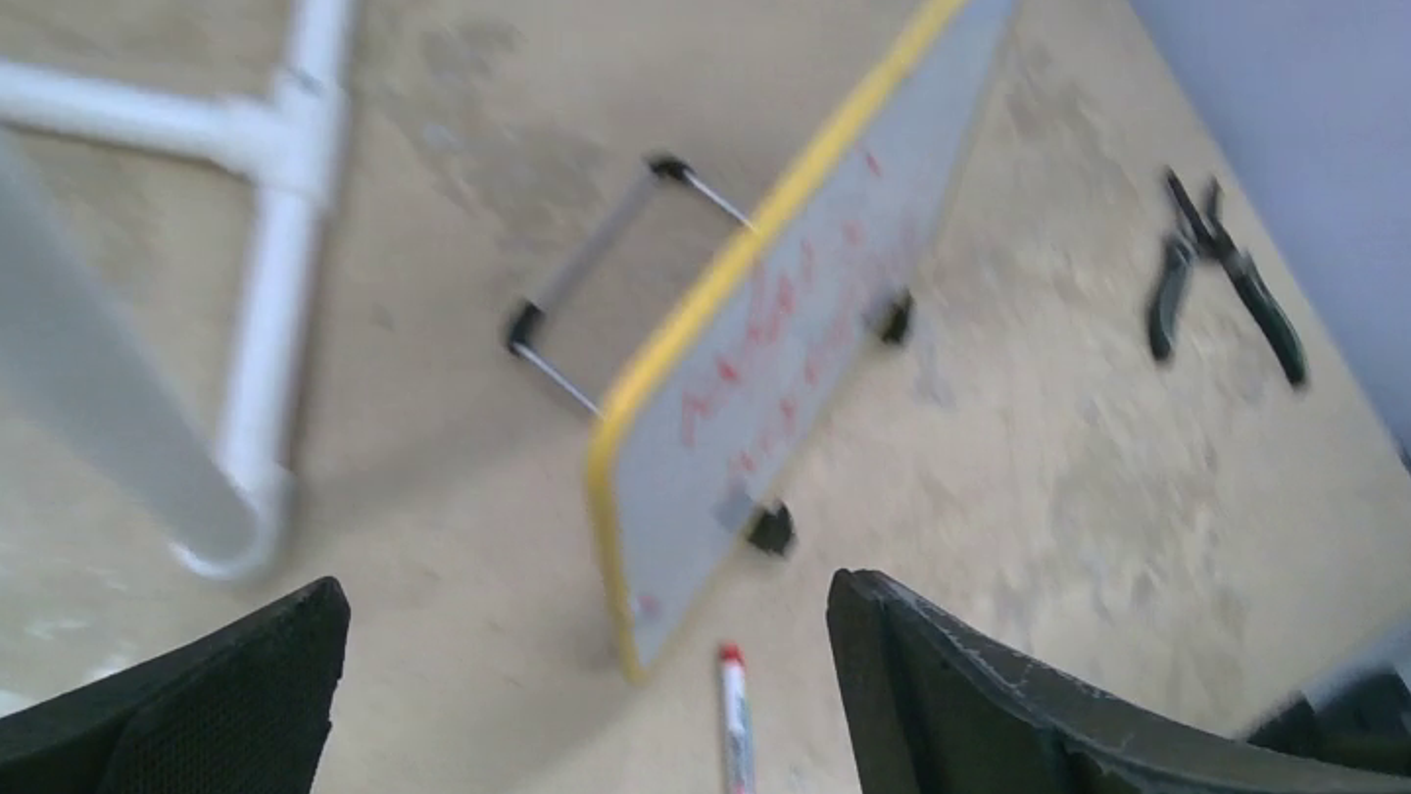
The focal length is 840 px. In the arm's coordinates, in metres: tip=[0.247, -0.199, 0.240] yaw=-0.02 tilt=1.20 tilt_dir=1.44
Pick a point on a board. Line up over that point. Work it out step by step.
Board: pixel (712, 408)
Where the gripper would land: (471, 678)
Offset right in the image ≈ 0.047 m
Offset up in the image ≈ 0.065 m
Image right, in the arm's axes = (cos(yaw), sin(yaw)) = (cos(-0.02), sin(-0.02)) = (1.000, -0.020)
Image up, in the arm's axes = (-sin(yaw), cos(yaw)) = (0.020, 1.000)
Move = offset right × image right + offset up × image up = 0.047 × (1.000, -0.020) + 0.065 × (0.020, 1.000) = (0.048, 0.064) m
Goal = tip + move = (0.247, -0.199) + (0.048, 0.064) = (0.295, -0.135) m
Length of the move = √(0.048² + 0.064²) = 0.080 m
Already lined up (within 0.02 m)? 0.080 ≥ 0.02, so no
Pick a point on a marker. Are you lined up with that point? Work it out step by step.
Marker: pixel (735, 708)
Where the gripper would land: (471, 678)
Offset right in the image ≈ 0.120 m
Offset up in the image ≈ -0.011 m
Image right, in the arm's axes = (cos(yaw), sin(yaw)) = (cos(-0.02), sin(-0.02)) = (1.000, -0.020)
Image up, in the arm's axes = (-sin(yaw), cos(yaw)) = (0.020, 1.000)
Move = offset right × image right + offset up × image up = 0.120 × (1.000, -0.020) + (-0.011) × (0.020, 1.000) = (0.120, -0.013) m
Goal = tip + move = (0.247, -0.199) + (0.120, -0.013) = (0.367, -0.212) m
Length of the move = √(0.120² + (-0.013)²) = 0.121 m
Lined up (within 0.02 m)? 0.121 ≥ 0.02, so no
